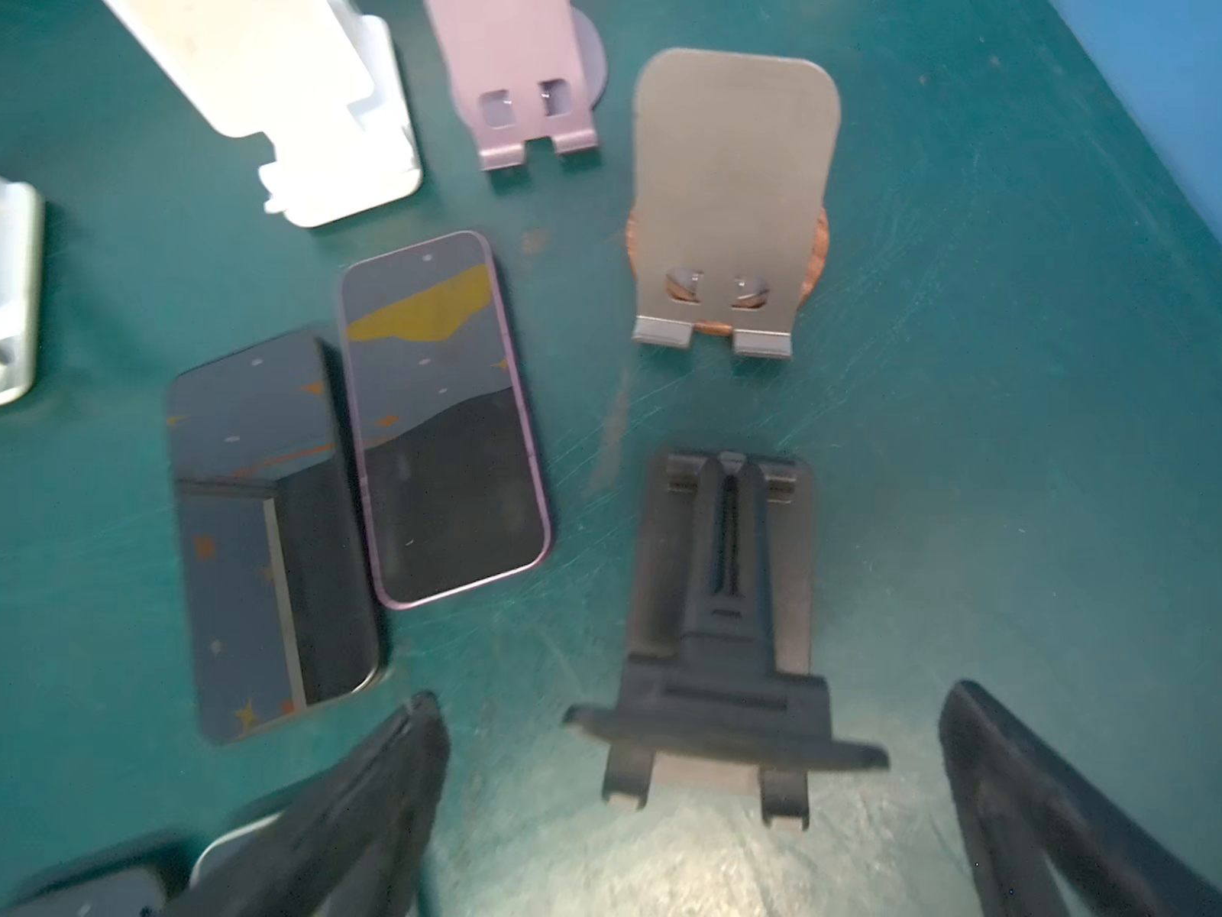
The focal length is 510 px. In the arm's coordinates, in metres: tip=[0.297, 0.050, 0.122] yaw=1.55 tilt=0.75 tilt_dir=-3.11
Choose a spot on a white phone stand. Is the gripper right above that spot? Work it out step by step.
White phone stand: pixel (279, 68)
Spot straight below the gripper: (681, 691)
Offset right in the picture ≈ -0.162 m
Offset up in the picture ≈ 0.210 m
Picture right, in the arm's axes = (cos(yaw), sin(yaw)) = (cos(1.55), sin(1.55)) = (0.021, 1.000)
Picture up, in the arm's axes = (-sin(yaw), cos(yaw)) = (-1.000, 0.021)
Move = offset right × picture right + offset up × picture up = -0.162 × (0.021, 1.000) + 0.210 × (-1.000, 0.021) = (-0.213, -0.158) m
Goal = tip + move = (0.297, 0.050) + (-0.213, -0.158) = (0.084, -0.108) m
Distance to move = √((-0.213)² + (-0.158)²) = 0.265 m
Lined up (within 0.02 m)? 0.265 ≥ 0.02, so no
